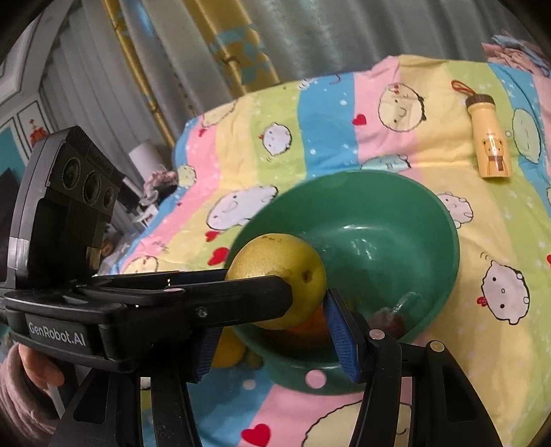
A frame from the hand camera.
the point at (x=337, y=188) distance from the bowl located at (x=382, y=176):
5.7 cm
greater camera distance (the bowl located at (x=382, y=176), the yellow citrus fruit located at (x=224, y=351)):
The bowl
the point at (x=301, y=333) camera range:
14.9 cm
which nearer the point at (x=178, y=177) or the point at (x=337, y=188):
The point at (x=337, y=188)
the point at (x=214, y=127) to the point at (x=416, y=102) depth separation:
26.3 cm
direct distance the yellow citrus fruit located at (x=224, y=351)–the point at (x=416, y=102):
46.8 cm
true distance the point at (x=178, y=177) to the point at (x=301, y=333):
67.1 cm
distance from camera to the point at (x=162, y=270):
38.0 cm
